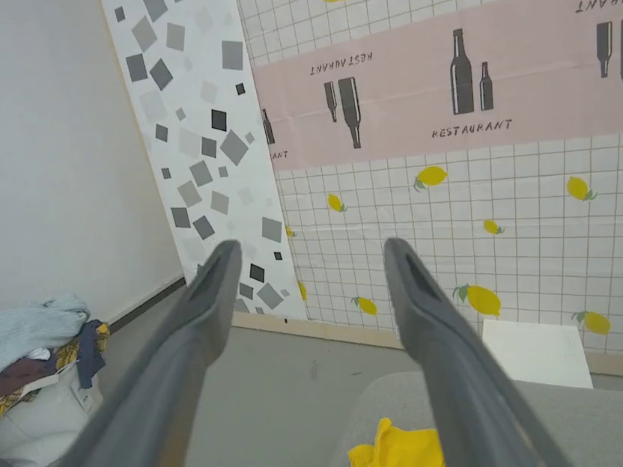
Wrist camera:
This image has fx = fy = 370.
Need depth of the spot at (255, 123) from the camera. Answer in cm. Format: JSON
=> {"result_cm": 106.7}
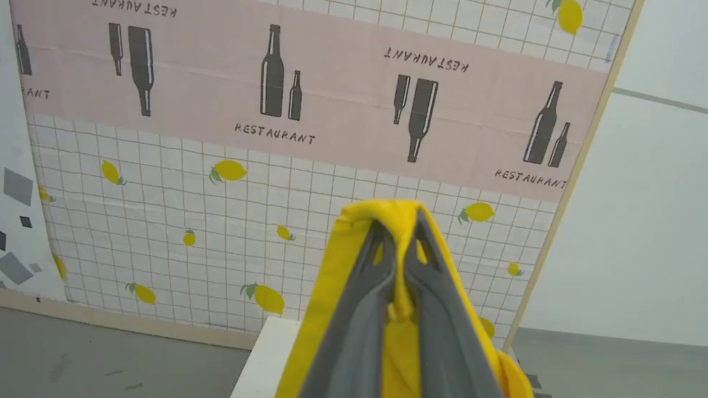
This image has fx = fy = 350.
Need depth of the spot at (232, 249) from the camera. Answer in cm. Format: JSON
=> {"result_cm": 90.0}
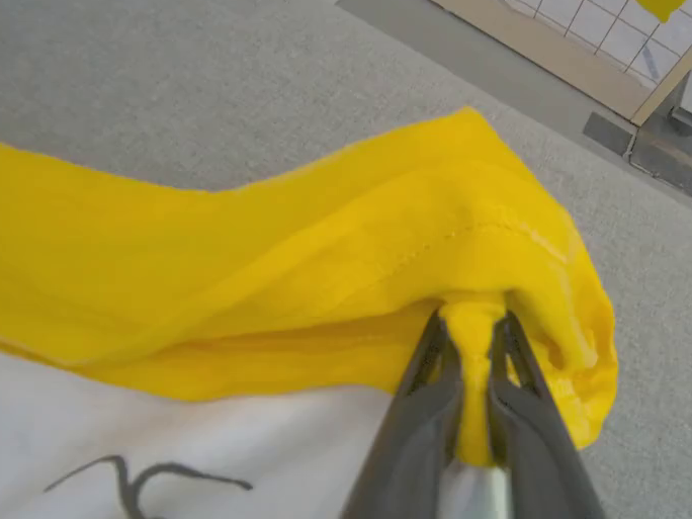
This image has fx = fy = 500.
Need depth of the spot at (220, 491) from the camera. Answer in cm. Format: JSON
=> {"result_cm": 12.7}
